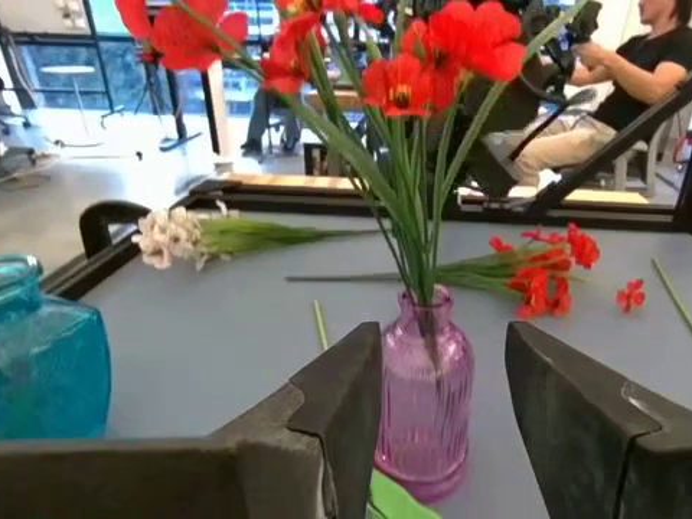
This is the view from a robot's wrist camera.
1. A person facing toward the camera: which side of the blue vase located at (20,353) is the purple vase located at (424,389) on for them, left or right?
Left.
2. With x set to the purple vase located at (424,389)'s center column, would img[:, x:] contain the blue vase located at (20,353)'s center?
No.
